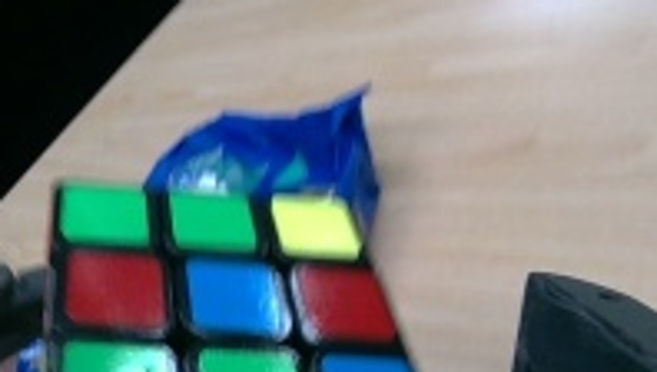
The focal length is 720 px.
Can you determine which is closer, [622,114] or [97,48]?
[622,114]

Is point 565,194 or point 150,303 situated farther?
point 565,194

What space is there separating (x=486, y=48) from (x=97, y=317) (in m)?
0.321

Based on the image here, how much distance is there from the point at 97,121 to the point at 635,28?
1.201 ft

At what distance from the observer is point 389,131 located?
14.87 inches

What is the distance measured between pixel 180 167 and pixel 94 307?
10.51 inches

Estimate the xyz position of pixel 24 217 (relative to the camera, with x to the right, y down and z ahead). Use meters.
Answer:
(-0.215, 0.021, 0.486)

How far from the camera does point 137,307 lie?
0.376ft

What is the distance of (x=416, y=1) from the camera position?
0.469 m

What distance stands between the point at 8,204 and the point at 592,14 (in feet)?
1.303

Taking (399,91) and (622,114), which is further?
(399,91)

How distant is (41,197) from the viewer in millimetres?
497

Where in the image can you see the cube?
(230, 370)

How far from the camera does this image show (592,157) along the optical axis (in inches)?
12.15

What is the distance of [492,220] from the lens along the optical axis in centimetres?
30.3

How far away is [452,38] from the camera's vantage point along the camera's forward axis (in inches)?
16.46

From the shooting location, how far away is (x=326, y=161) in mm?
332

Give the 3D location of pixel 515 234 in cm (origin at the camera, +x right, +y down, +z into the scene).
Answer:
(7.0, 1.9, 29.3)
